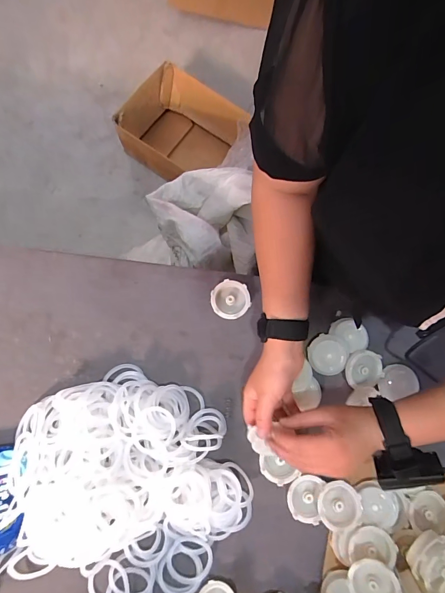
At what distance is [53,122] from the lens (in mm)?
1535

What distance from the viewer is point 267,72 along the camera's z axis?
0.323 meters

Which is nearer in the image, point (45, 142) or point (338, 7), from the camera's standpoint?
point (338, 7)

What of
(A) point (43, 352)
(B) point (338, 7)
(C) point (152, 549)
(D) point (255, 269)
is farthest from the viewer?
(D) point (255, 269)

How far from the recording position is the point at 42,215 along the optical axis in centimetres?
146.4

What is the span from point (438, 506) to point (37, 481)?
1.717 ft

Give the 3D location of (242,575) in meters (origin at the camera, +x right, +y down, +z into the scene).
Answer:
(0.027, 0.370, 0.471)

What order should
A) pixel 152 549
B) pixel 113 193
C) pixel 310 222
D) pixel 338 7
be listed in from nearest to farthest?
pixel 338 7 → pixel 310 222 → pixel 152 549 → pixel 113 193

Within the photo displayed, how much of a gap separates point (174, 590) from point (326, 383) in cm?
33.8

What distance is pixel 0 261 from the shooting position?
1.857 ft

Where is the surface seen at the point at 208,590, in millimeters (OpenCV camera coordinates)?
(-17, 379, 459)

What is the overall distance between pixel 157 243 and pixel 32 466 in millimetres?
814

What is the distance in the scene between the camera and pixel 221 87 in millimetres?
1739

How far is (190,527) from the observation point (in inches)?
17.98

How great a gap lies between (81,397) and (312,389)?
32.2 centimetres

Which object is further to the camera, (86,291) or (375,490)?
(86,291)

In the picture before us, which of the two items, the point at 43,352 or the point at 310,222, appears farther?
the point at 43,352

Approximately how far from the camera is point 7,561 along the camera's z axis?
0.446 metres

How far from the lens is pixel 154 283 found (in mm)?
563

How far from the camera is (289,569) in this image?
0.476m

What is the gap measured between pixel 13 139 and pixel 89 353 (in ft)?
4.141

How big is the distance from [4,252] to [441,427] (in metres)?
0.642

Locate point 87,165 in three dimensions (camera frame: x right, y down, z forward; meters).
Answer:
(-0.550, -0.535, 1.482)
